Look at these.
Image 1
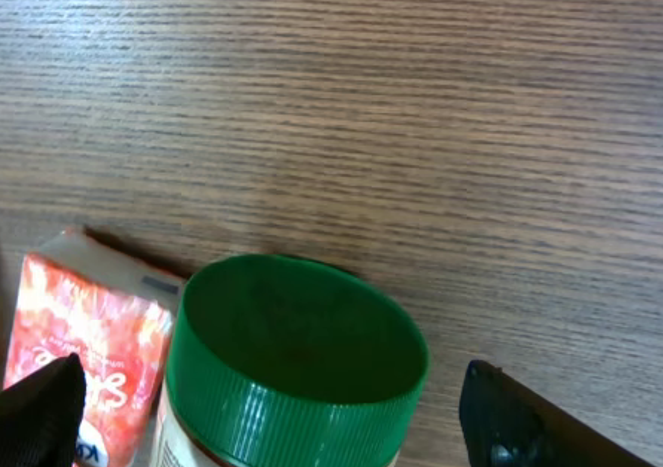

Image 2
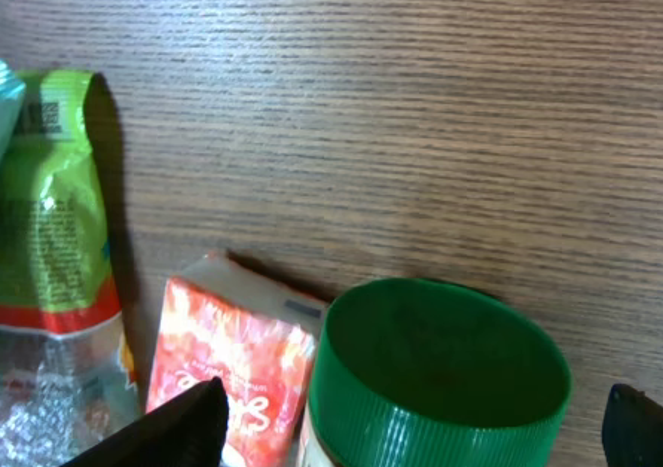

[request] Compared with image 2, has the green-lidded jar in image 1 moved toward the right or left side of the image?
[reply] Left.
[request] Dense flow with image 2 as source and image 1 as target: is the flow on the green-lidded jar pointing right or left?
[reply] Left.
